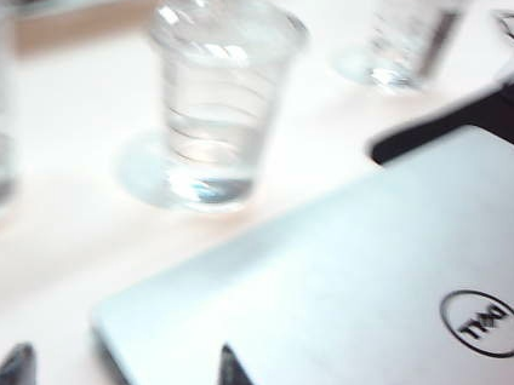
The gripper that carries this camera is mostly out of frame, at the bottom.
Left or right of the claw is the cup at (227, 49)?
right
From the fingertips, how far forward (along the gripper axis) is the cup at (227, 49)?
24.2 cm
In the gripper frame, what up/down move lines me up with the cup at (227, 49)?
down: 2.5 cm
